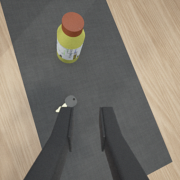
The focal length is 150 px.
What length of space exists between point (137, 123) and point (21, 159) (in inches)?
8.09

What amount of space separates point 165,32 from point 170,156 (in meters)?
0.270

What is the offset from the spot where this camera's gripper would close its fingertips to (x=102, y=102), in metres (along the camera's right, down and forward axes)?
(0.025, 0.005, 0.169)

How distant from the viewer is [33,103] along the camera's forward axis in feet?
0.832

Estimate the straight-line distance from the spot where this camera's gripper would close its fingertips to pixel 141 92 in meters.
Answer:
0.219

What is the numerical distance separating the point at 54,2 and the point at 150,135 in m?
0.323

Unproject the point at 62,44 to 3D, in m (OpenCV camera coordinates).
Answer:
(-0.040, -0.068, 0.224)

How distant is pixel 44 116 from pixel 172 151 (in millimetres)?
247

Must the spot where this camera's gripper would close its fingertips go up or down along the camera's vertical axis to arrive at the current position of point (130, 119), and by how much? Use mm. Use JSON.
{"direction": "down", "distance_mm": 37}

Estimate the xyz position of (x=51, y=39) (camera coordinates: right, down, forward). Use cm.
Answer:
(-7.4, -9.6, 28.7)

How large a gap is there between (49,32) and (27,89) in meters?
0.118

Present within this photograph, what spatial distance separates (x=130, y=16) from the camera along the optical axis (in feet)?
1.122

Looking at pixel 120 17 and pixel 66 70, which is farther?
pixel 120 17

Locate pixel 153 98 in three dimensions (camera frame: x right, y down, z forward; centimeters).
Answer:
(12.8, 1.7, 30.5)

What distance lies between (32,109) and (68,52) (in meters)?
0.111

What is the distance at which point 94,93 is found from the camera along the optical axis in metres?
0.280

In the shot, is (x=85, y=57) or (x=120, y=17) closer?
(x=85, y=57)

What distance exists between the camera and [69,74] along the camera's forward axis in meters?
0.279

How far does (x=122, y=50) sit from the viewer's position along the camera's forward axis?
31.5 centimetres

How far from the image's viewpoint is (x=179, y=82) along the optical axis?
329 mm

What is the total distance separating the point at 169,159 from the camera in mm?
282

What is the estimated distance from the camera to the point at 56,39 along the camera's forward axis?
290 millimetres

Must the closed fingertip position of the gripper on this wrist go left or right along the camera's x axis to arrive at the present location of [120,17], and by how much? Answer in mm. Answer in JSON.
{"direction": "right", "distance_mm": 70}

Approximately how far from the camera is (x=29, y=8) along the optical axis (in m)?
0.292

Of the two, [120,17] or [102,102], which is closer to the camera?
[102,102]
